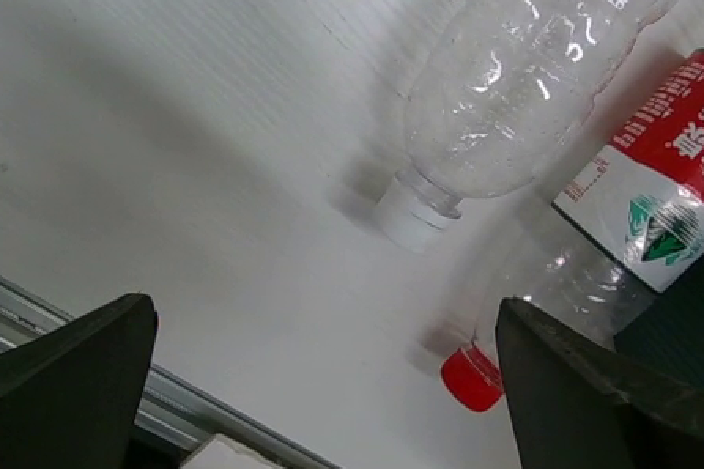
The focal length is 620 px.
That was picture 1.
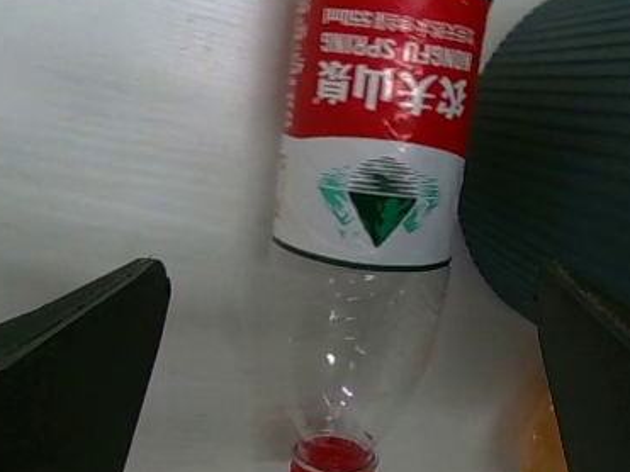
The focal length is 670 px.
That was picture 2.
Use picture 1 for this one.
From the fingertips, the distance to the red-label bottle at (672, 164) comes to 7.0 inches.
